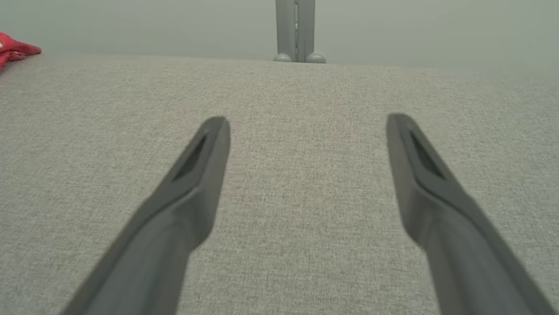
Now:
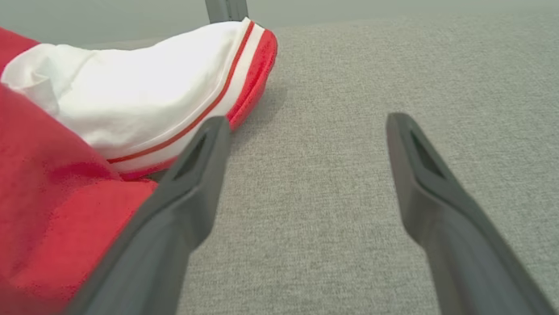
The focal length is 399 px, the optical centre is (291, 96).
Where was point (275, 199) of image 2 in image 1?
[350, 223]
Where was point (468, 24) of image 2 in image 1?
[534, 87]
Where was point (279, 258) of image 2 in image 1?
[354, 274]
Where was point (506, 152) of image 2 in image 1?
out of view
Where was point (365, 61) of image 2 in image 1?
[433, 109]
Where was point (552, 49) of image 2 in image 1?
out of view
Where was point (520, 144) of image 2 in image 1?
out of view
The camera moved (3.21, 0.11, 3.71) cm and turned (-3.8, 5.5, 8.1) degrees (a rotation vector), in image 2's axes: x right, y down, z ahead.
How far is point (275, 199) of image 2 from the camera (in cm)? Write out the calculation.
Match in image 1: (350, 223)
Lens distortion: small
Corrected for the turn = (350, 223) rotated by (3.8, -5.5, -8.1) degrees = (326, 187)
Disparity in x = 326 - 275 = 51 px
Pixels from centre = 326 - 291 = 35 px
Depth = (focal length * move right - pixels from centre * move ahead) / disparity = (399 * 3.21 - 35 * 3.71) / 51 = (1280.79 - 129.85) / 51 = 1150.94 / 51 = 22.6 cm
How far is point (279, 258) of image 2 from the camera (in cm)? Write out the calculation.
Match in image 1: (354, 274)
Lens distortion: small
Corrected for the turn = (354, 274) rotated by (3.8, -5.5, -8.1) degrees = (336, 234)
Disparity in x = 336 - 279 = 57 px
Pixels from centre = 336 - 291 = 45 px
Depth = (focal length * move right - pixels from centre * move ahead) / disparity = (399 * 3.21 - 45 * 3.71) / 57 = (1280.79 - 166.95) / 57 = 1113.84 / 57 = 19.5 cm
